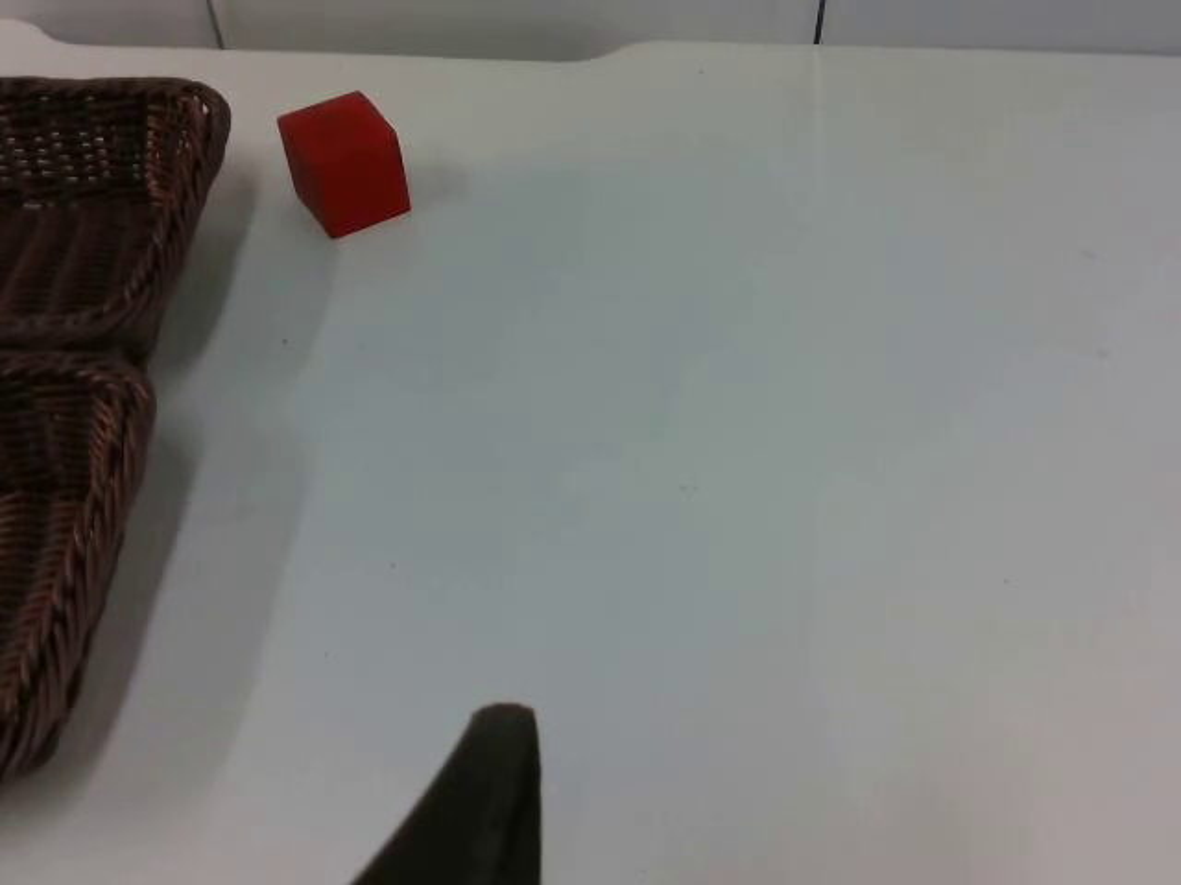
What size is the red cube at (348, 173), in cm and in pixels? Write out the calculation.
Real span ≈ 6.6 cm
Edges: (325, 102), (366, 225)
Apparent span = √((366 - 325)² + (225 - 102)²) = 130 px
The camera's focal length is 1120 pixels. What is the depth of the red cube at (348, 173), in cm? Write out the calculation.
Depth = focal length × real span / apparent span = 1120 × 6.6 / 130 = 56.9 cm
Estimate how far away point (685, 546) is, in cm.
47.2
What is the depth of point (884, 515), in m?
0.481
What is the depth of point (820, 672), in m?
0.432
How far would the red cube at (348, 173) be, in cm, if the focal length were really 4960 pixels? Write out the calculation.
Depth = focal length × real span / apparent span = 4960 × 6.6 / 130 = 251.8 cm
